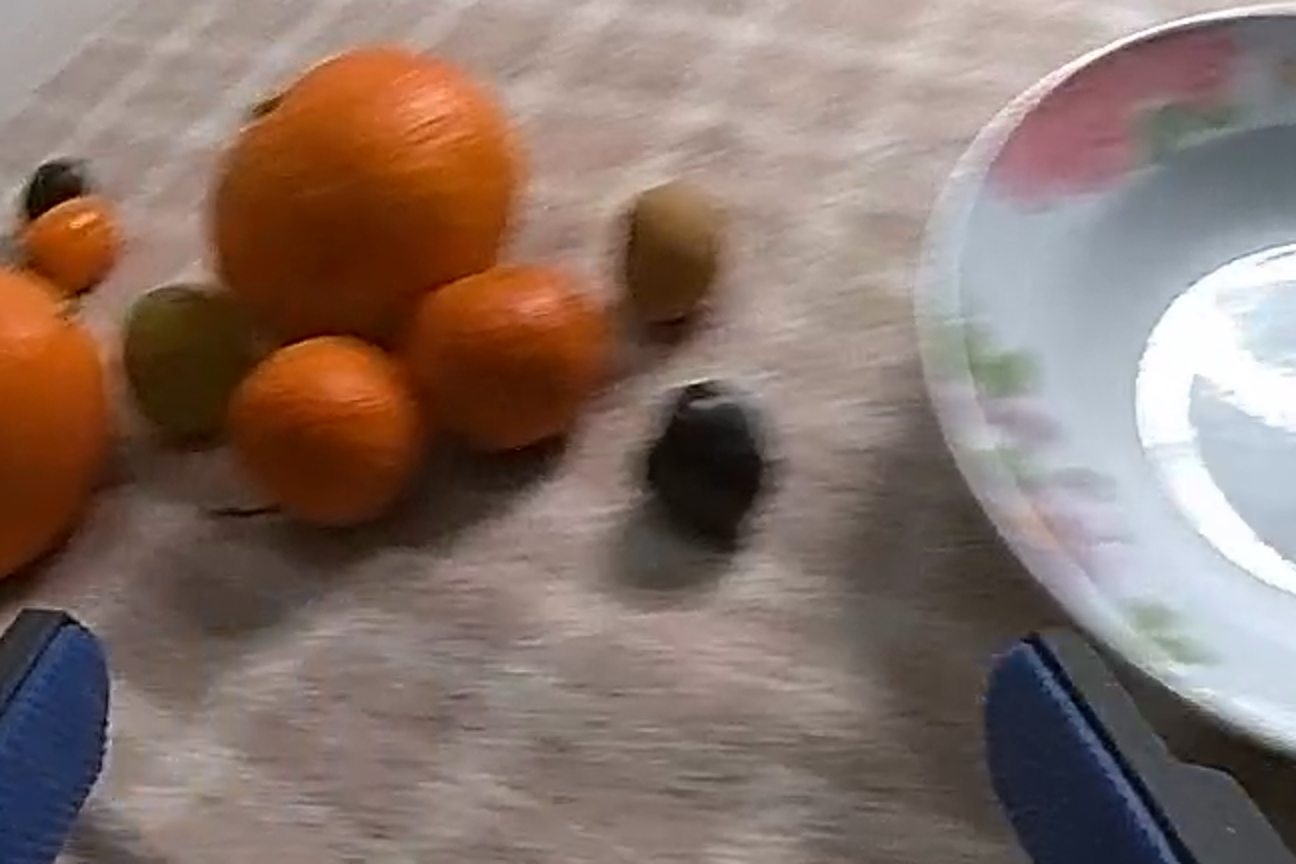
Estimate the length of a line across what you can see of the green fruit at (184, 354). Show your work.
Actual size ≈ 3.3 cm
Edge pixels: (148, 420), (219, 293)
Size in the image = √((219 - 148)² + (420 - 293)²) = 145 px
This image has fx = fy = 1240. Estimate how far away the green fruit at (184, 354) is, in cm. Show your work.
Depth = focal length · actual size / size in the image = 1240 · 3.3 / 145 = 28.2 cm
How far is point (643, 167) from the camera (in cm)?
30.0
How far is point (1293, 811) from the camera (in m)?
0.148
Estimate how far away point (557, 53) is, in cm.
34.5
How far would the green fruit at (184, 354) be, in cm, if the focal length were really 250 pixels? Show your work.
Depth = focal length · actual size / size in the image = 250 · 3.3 / 145 = 5.7 cm
